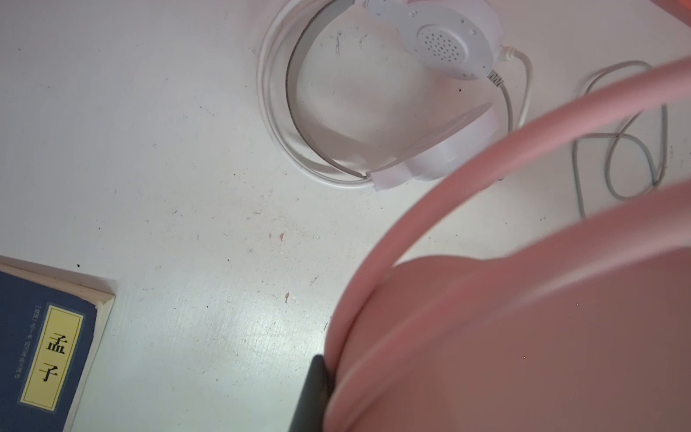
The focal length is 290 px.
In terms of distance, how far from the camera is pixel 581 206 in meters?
0.410

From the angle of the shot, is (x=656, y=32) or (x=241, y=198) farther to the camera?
(x=656, y=32)

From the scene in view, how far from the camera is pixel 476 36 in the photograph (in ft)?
0.807

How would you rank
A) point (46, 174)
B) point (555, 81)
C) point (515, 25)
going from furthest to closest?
point (555, 81) → point (515, 25) → point (46, 174)

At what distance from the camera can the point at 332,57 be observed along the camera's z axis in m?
0.305

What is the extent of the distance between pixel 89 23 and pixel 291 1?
7.20 inches

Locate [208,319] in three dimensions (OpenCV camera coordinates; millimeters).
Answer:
(-145, 102, 308)

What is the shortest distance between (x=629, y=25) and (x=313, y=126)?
0.438m

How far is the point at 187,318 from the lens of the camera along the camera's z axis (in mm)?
302

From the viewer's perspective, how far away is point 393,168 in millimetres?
278

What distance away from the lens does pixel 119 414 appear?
0.298 m

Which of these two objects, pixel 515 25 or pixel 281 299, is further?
pixel 515 25

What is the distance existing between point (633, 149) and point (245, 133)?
0.516m

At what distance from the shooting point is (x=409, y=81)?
0.330 m

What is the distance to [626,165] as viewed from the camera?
42.2 centimetres

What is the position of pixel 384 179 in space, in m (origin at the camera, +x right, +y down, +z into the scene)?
(0.037, -0.032, 0.279)

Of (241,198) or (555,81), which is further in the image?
(555,81)

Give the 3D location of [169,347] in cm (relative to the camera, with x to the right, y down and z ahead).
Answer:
(-18.4, 12.8, 30.1)

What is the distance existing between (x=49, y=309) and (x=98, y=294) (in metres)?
0.038

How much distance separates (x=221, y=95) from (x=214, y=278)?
0.573 feet

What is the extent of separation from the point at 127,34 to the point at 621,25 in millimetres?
581

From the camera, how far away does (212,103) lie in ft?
0.924

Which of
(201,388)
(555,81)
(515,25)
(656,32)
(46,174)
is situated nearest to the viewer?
(46,174)
